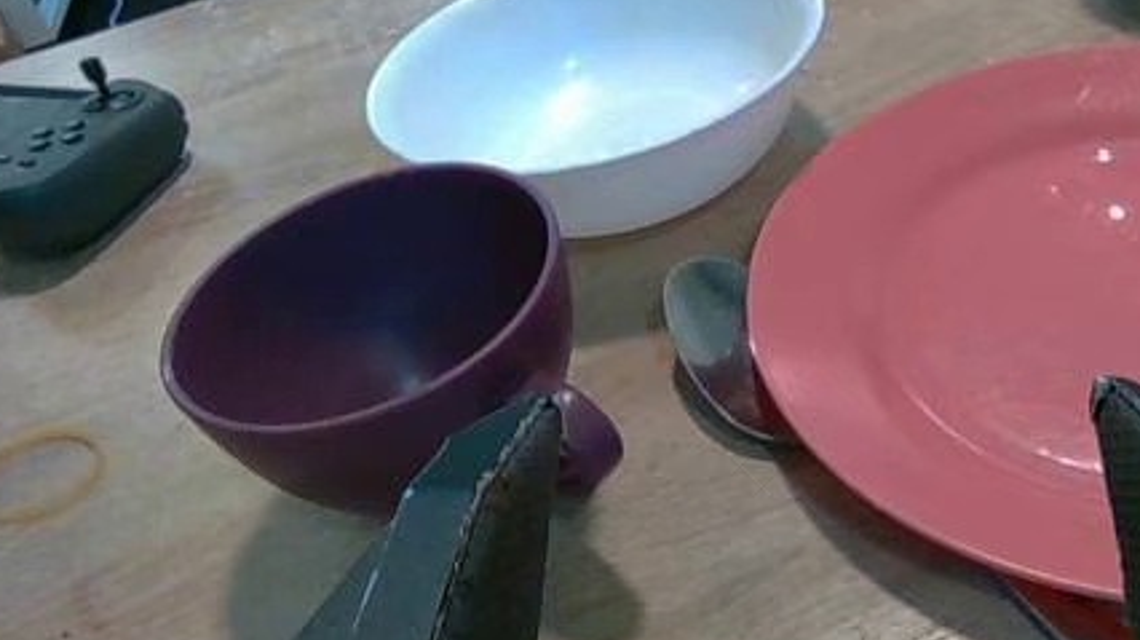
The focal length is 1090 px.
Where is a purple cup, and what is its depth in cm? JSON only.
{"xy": [367, 322], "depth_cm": 29.9}
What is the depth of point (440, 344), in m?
0.299
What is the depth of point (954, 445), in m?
0.262
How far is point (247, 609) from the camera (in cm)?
27.7
